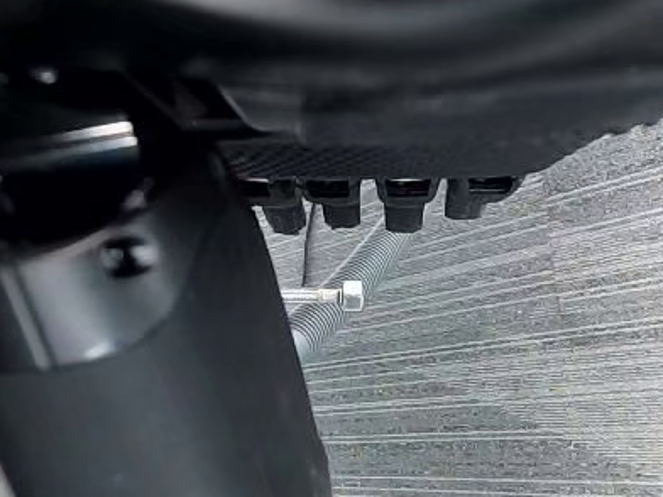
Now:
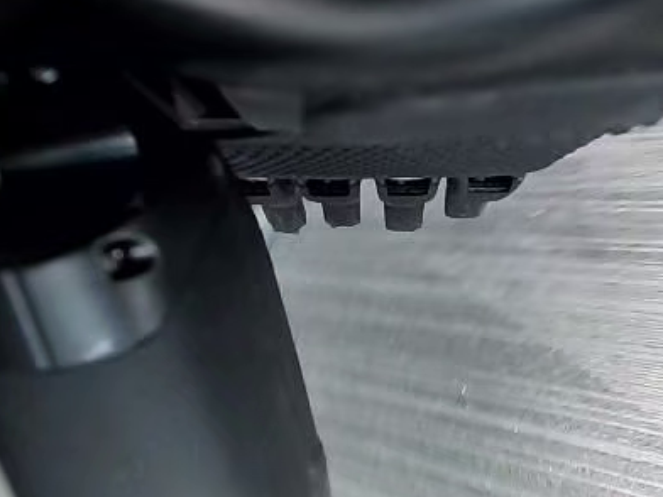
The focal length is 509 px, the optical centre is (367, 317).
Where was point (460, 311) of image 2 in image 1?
[472, 420]
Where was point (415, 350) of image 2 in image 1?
[436, 467]
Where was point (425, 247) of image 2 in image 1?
[421, 363]
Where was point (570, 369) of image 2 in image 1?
[596, 460]
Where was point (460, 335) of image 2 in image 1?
[478, 444]
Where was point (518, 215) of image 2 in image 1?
[502, 317]
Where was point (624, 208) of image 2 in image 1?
[602, 293]
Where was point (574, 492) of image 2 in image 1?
out of view
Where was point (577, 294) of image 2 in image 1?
[581, 383]
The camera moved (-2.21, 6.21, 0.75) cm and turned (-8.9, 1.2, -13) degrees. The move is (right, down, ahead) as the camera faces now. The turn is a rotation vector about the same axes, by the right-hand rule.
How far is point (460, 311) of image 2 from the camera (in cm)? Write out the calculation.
Same point in image 1: (472, 420)
Lens distortion: small
Without the rotation = (472, 420) rotated by (8.9, -1.2, 13) degrees = (442, 359)
Disparity in y = 359 − 311 = 48 px
Pixels from centre = 359 − 317 = 42 px
Depth = (focal length × move down − pixels from centre × move ahead) / disparity = (509 × 6.21 − 42 × 0.75) / 48 = (3160.89 − 31.5) / 48 = 3129.39 / 48 = 65.2 cm
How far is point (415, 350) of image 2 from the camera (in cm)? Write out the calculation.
Same point in image 1: (436, 467)
Lens distortion: small
Without the rotation = (436, 467) rotated by (8.9, -1.2, 13) degrees = (398, 395)
Disparity in y = 395 − 350 = 45 px
Pixels from centre = 395 − 317 = 78 px
Depth = (focal length × move down − pixels from centre × move ahead) / disparity = (509 × 6.21 − 78 × 0.75) / 45 = (3160.89 − 58.5) / 45 = 3102.39 / 45 = 68.9 cm
